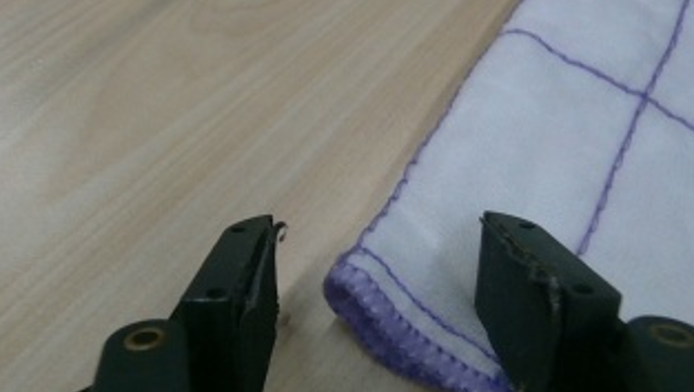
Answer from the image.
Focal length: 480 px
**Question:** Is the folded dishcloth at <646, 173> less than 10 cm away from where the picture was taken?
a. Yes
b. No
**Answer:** b

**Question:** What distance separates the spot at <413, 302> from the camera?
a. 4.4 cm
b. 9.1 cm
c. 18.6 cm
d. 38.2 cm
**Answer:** b

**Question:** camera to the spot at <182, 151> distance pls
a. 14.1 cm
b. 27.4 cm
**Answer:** a

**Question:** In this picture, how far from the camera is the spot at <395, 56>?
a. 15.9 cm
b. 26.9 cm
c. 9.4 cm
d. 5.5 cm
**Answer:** a

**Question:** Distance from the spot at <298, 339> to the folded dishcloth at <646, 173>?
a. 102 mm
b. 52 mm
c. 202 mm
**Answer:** a

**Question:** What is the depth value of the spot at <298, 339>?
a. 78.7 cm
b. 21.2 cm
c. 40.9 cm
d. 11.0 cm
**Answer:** d

